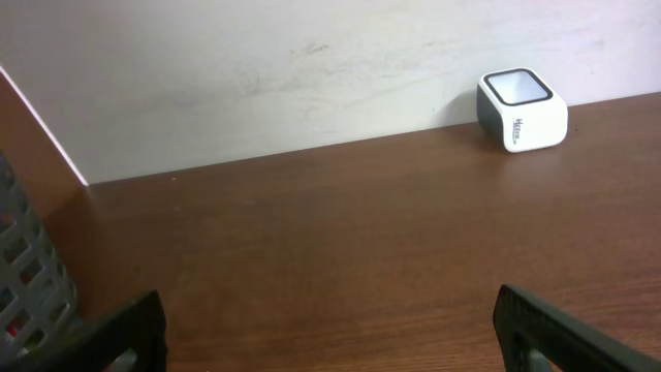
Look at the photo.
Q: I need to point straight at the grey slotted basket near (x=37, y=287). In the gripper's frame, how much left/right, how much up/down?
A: left by 0.237 metres and down by 0.119 metres
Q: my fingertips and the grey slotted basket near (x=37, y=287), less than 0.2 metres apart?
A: no
